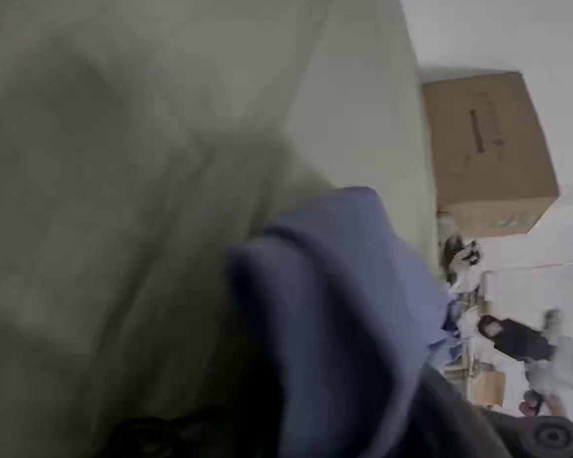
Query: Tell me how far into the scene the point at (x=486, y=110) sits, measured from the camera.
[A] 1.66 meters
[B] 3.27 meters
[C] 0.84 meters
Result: C
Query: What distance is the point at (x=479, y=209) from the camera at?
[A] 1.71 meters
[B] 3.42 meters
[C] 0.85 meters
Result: C
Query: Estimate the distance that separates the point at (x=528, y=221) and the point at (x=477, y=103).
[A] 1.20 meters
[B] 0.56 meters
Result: B
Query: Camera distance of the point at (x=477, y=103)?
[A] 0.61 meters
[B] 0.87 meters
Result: B
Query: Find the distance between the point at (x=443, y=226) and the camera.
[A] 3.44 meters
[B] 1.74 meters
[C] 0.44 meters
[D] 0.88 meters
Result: D
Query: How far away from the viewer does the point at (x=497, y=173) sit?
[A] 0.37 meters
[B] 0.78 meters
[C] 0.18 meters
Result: B
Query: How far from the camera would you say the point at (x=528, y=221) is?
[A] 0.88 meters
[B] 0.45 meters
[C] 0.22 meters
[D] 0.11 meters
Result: A
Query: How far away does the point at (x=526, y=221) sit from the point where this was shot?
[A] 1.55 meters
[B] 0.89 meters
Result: B
